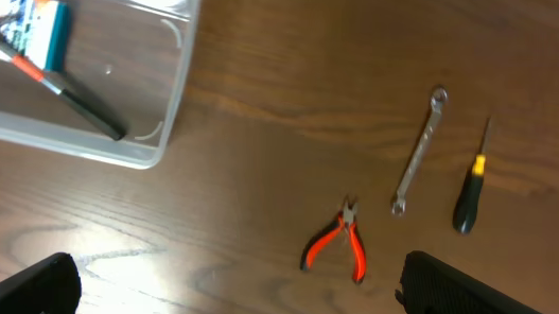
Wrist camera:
the screwdriver side-to-side offset from the fingertips: Right 0.293 m.
camera depth of the wrench at (x=438, y=99): 0.428 m.
hand lateral shift for the container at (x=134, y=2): Left 0.120 m.
the container approach depth from the fingertips: 0.370 m.
left/right shift for the red-and-black cutting pliers: Right 0.137 m.
